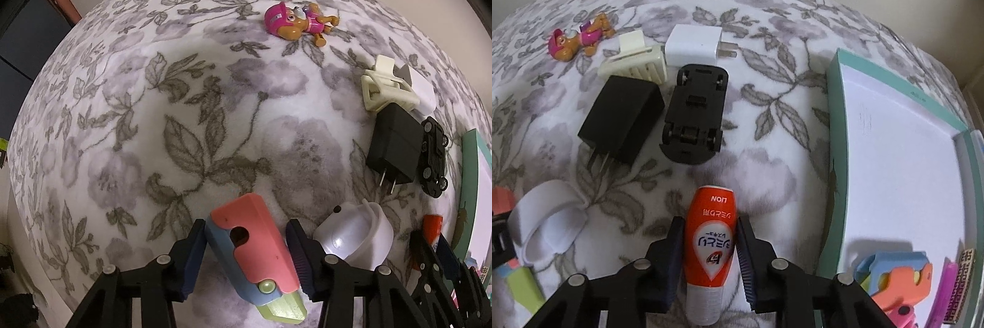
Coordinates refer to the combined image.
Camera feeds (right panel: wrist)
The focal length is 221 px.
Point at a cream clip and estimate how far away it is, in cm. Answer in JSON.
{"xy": [638, 61], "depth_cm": 14.2}
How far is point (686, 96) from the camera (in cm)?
13.1
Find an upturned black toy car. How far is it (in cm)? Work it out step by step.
Location: (695, 114)
Edge pixels: (667, 109), (721, 119)
Span in the image = √((721 − 667)² + (119 − 109)²) = 55 px
Physical span ≈ 3.4 cm
Distance from the camera = focal length × physical span ÷ span in the image = 221 × 3.4 ÷ 55 = 13.7 cm
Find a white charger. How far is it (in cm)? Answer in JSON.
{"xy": [695, 50], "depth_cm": 15.4}
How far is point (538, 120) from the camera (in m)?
0.161
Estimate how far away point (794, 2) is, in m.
0.232
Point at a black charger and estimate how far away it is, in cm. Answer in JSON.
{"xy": [621, 121], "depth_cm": 12.4}
